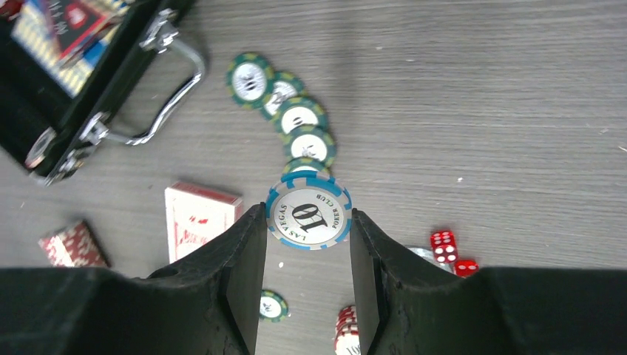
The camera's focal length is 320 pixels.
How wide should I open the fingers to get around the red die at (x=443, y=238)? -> Approximately 17 millimeters
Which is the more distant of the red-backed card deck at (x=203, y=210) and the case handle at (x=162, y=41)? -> The red-backed card deck
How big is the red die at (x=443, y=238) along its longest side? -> Approximately 24 millimeters
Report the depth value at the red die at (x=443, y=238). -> Approximately 244 millimeters
